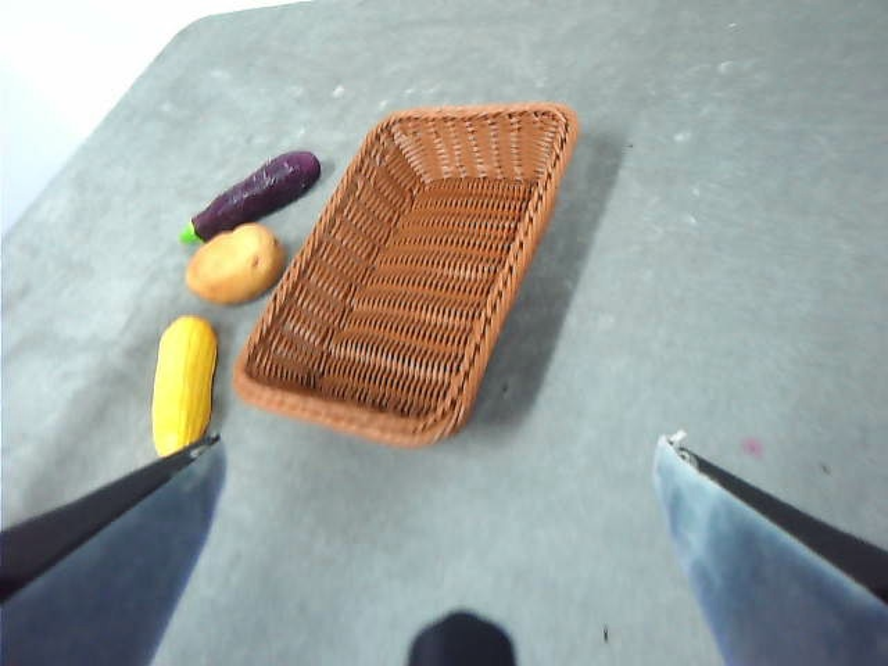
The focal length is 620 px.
width of the purple eggplant ... 4.0 cm
less depth (the yellow corn vs the purple eggplant) ... the yellow corn
the tan potato breadth ... 8.9 cm
max dimension of the purple eggplant ... 14.6 cm
